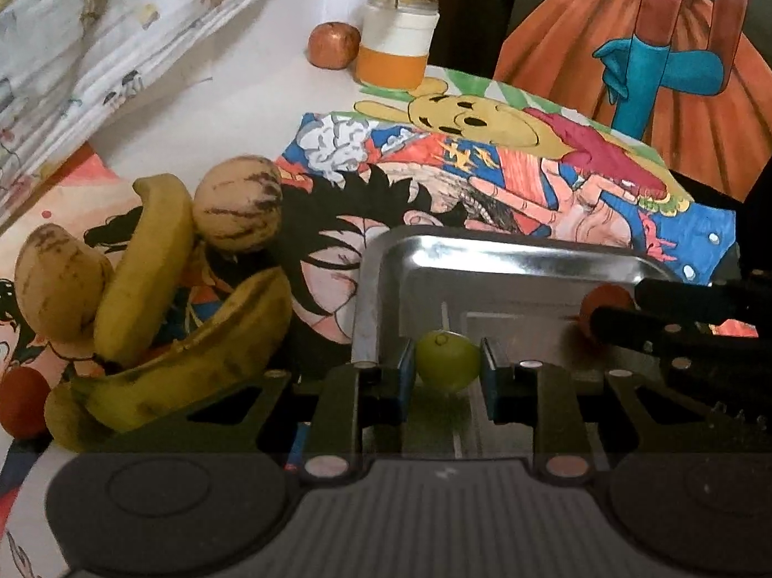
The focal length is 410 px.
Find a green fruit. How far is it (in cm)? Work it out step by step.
Pixel: (447, 361)
Edges: (447, 331), (447, 394)
Span in pixels = 394 - 331 = 63 px
Physical span: about 2.4 cm
Depth = focal length * physical span / span in pixels = 410 * 2.4 / 63 = 15.6 cm
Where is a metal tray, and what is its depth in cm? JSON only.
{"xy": [499, 252], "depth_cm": 23.3}
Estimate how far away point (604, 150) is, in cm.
42.4
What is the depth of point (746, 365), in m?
0.104
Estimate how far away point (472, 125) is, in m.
0.398
